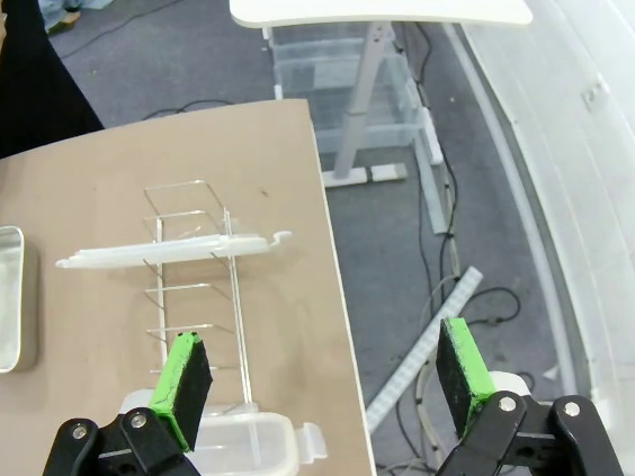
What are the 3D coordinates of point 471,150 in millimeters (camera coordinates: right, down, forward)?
(708, -410, 1773)

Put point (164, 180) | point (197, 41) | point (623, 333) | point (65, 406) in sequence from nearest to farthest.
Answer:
point (65, 406) < point (164, 180) < point (623, 333) < point (197, 41)

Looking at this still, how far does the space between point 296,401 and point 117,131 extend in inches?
17.66

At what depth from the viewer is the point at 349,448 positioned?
417 millimetres

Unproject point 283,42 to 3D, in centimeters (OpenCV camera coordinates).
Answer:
(-17.1, -93.6, 180.4)

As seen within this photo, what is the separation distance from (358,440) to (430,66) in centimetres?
198.4

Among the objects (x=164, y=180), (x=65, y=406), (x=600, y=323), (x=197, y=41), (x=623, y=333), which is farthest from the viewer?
(x=197, y=41)

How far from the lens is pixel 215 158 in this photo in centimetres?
53.6

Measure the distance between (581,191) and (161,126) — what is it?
1.533m

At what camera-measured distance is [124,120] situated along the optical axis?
5.272ft

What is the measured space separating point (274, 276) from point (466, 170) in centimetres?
147.9

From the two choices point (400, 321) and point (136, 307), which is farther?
point (400, 321)

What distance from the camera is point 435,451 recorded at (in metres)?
1.293

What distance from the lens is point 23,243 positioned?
0.441 m

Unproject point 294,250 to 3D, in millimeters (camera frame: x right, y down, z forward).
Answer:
(-28, 15, 498)

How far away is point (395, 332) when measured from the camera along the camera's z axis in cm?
144.5

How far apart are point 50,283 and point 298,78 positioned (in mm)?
1525

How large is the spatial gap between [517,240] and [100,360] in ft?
5.350

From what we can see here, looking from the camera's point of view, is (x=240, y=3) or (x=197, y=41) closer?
(x=240, y=3)

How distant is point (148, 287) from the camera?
464mm

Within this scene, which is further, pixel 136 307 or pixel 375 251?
pixel 375 251

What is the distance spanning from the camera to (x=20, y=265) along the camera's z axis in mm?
429

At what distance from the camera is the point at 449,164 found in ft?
5.687
